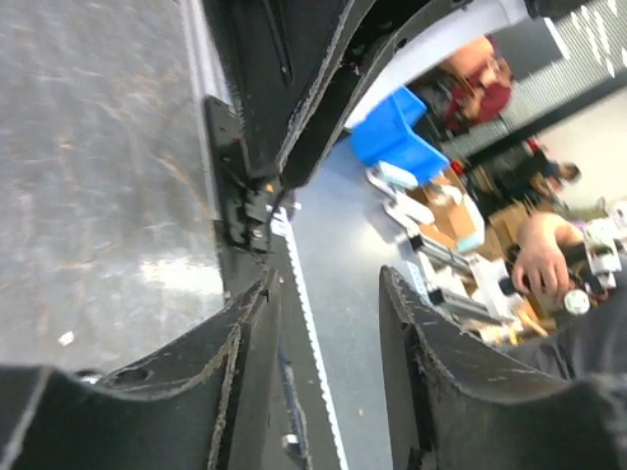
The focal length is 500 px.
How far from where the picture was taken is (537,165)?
3.535 m

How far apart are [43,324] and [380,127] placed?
68.8 centimetres

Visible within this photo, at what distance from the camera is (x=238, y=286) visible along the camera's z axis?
49.2 centimetres

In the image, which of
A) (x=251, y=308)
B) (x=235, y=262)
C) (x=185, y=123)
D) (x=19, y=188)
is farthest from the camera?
(x=185, y=123)

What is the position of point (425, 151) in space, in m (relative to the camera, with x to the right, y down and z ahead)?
(0.213, -0.159, 0.935)

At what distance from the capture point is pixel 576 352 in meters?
1.033

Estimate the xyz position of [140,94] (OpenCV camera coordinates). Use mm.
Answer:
(-174, -142, 502)

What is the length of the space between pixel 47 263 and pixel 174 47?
13.78 inches

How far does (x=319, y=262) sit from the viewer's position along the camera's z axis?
0.640m

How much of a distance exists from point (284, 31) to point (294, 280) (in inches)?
16.17

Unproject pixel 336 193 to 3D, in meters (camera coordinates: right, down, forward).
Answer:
(0.036, -0.065, 0.779)

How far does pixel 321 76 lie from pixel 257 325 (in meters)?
0.105

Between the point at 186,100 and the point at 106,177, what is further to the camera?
the point at 186,100

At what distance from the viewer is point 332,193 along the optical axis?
76.5 centimetres

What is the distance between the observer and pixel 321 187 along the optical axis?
74.0cm

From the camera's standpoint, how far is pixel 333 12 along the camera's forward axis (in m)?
0.176

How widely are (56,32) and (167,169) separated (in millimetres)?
154

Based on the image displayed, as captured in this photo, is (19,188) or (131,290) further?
(131,290)

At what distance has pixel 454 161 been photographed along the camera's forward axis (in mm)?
3622

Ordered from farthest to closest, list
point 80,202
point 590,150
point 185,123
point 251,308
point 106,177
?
point 590,150
point 185,123
point 106,177
point 80,202
point 251,308

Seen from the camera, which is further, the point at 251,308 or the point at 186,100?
the point at 186,100

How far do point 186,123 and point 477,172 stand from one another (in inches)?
134.45

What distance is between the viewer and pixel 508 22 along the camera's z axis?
0.406 meters
